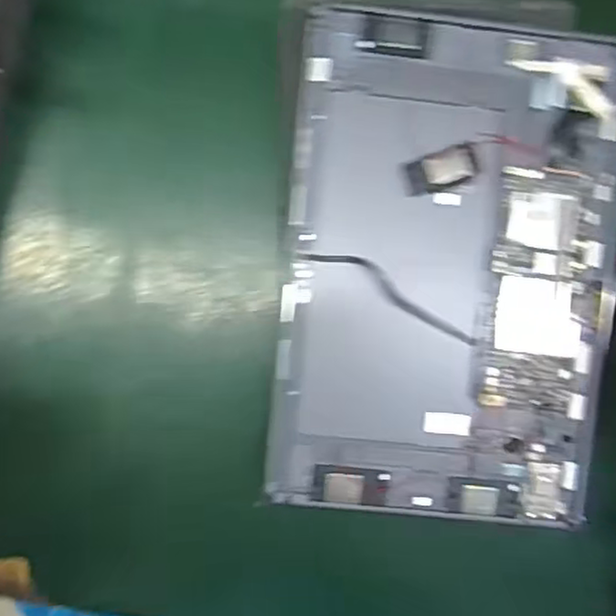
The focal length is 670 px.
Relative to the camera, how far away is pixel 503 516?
351mm

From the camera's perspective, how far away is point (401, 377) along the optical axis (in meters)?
0.35

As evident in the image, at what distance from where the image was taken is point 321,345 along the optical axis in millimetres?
350

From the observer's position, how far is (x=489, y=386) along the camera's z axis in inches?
13.83

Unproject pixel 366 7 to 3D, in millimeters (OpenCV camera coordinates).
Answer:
(30, -151, 349)

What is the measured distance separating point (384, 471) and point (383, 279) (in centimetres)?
10.1

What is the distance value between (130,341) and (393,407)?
14.5 centimetres

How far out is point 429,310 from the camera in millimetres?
353

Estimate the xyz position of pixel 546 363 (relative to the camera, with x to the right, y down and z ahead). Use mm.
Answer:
(126, 29, 353)

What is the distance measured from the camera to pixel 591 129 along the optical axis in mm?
356

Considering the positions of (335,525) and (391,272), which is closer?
(391,272)

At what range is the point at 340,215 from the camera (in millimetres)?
350

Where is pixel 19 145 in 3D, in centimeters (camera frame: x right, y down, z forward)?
(-15.1, -8.5, 36.2)

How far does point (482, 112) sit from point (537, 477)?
7.59 inches

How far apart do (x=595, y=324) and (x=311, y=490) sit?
172mm

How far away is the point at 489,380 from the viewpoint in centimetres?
35.1

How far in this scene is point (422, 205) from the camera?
0.35 metres

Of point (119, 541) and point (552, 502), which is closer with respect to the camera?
point (552, 502)

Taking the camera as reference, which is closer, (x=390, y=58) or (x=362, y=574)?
(x=390, y=58)

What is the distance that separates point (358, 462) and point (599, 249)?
0.17 metres

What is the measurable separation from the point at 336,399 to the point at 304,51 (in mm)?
177
